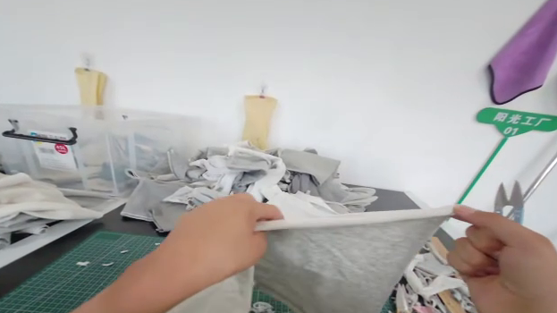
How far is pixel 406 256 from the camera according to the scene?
271mm

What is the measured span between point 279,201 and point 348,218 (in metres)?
0.431

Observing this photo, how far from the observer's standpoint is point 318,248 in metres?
0.283

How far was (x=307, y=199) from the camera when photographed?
0.731 metres

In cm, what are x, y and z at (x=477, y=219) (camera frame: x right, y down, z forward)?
(18.3, 7.7, 24.7)

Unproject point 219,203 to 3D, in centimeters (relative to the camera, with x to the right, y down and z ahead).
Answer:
(-5.4, 5.7, 24.3)

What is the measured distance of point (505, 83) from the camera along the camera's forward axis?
1168 millimetres

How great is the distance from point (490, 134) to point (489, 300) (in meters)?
1.290

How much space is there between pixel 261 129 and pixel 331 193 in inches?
21.99

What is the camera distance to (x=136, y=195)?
2.330ft

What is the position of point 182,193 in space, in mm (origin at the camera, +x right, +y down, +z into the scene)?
(-257, 132, 724)

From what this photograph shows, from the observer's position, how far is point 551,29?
1.078 meters

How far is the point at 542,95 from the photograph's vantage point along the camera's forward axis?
118.1 cm

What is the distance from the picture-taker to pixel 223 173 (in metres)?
0.737

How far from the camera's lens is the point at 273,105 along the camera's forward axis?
125.1cm

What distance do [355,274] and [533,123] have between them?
138.9cm
